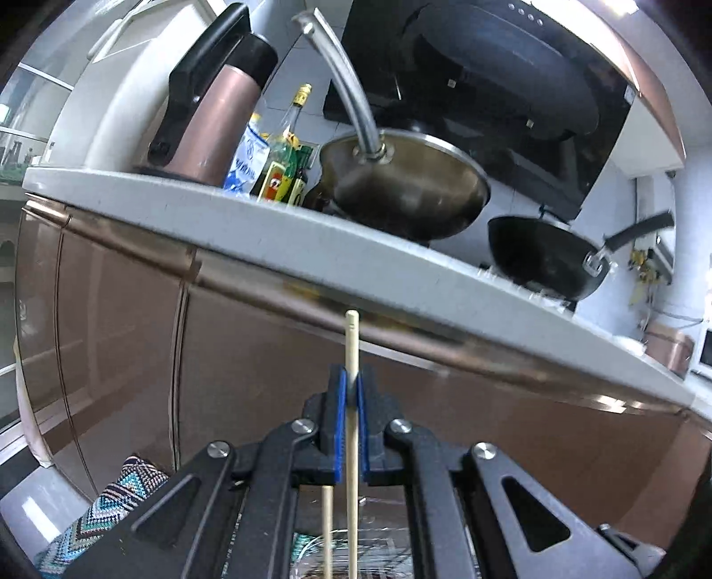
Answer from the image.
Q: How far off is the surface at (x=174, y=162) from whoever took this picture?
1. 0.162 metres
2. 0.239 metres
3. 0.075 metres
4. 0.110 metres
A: 2. 0.239 metres
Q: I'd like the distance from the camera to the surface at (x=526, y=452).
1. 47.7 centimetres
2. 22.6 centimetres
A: 2. 22.6 centimetres
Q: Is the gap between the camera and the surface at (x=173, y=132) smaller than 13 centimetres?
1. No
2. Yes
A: 1. No
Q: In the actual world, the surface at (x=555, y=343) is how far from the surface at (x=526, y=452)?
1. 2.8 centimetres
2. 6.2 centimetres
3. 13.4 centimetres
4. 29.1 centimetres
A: 3. 13.4 centimetres
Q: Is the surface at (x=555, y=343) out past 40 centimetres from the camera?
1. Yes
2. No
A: 2. No
